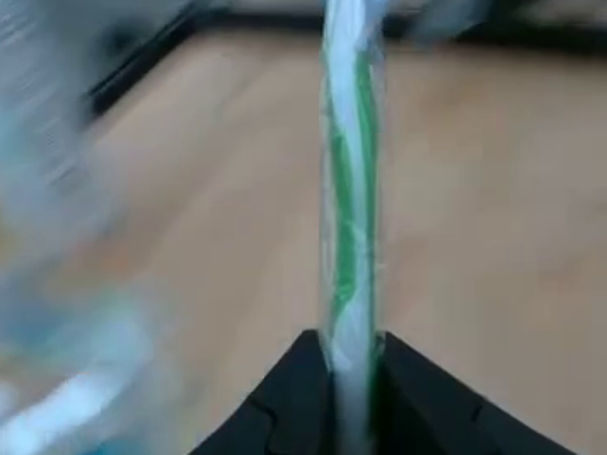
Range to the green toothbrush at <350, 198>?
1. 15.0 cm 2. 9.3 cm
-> 2.
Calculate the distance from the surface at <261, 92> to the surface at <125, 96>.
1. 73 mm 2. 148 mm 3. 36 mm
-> 2.
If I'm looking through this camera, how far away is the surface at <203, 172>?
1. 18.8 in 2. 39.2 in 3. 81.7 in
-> 1.
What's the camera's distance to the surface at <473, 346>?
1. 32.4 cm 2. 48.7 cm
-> 1.
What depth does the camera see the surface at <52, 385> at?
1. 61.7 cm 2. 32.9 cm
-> 2.
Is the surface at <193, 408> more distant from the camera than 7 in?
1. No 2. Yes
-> 2.
